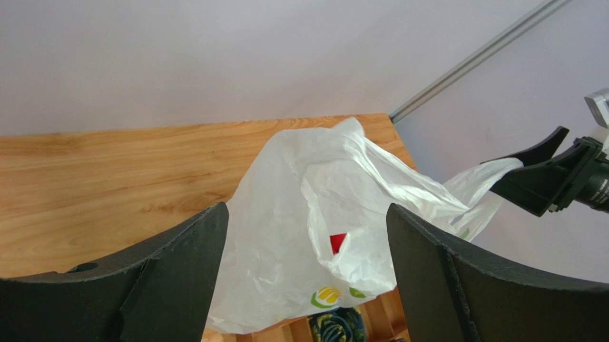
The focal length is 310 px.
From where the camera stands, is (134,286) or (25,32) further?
(25,32)

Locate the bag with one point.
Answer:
[287,236]

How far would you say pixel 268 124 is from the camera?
0.64 meters

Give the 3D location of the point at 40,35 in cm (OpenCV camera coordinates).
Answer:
(-24.4, -12.6, 27.8)

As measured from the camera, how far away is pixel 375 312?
57.6 centimetres

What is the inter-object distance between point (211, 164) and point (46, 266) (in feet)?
0.82

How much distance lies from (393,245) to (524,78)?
2.781 feet

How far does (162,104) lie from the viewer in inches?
17.46

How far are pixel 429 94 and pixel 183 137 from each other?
28.51 inches

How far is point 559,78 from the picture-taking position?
718mm

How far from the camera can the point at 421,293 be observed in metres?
0.10

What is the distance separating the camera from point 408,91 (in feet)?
2.89

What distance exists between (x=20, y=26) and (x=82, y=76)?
0.251 feet

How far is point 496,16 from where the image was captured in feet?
2.20

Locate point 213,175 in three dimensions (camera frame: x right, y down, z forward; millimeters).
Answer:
(-157, 1, 511)

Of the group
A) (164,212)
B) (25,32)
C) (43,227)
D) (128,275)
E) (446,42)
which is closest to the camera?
(128,275)

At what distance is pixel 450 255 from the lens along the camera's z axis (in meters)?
0.09

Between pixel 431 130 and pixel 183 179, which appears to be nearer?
pixel 183 179
